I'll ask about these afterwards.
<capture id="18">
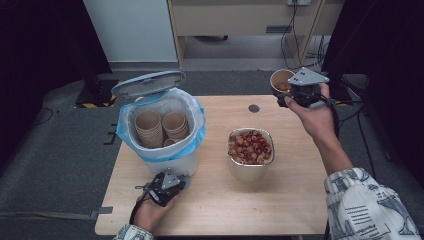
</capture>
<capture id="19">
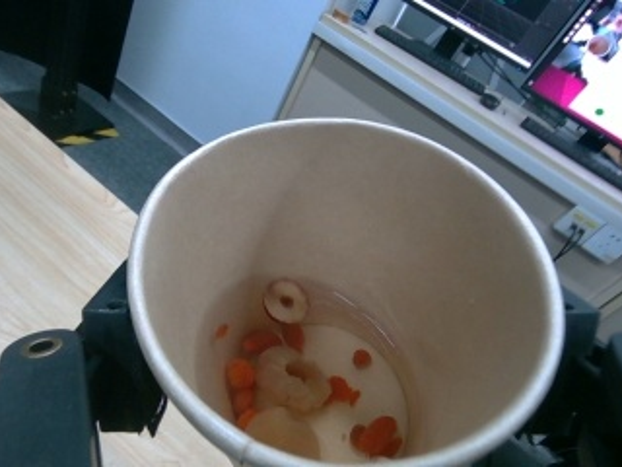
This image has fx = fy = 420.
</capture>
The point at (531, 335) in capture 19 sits 7.1 cm from the camera.
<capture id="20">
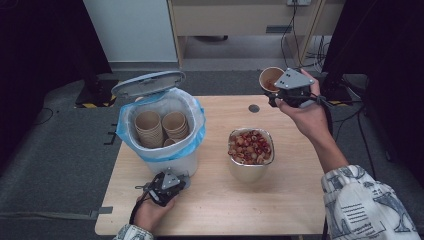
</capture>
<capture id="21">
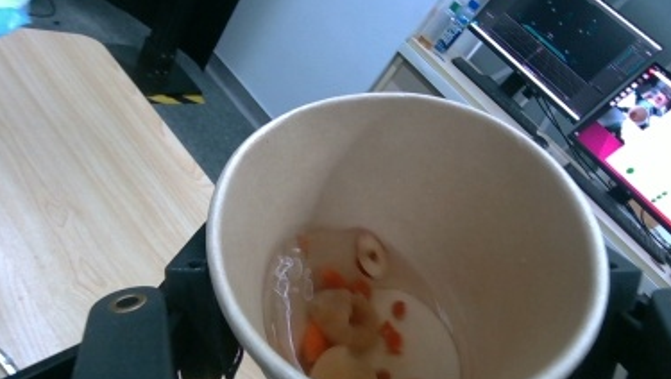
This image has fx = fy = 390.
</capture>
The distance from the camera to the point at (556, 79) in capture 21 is 149.3 cm.
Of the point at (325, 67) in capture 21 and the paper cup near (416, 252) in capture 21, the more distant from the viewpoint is the point at (325, 67) in capture 21.
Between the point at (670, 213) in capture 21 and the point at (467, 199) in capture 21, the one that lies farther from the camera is the point at (670, 213) in capture 21.
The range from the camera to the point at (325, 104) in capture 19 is 144.5 cm.
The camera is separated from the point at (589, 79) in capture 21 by 143.1 cm.
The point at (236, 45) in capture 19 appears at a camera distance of 148.3 cm.
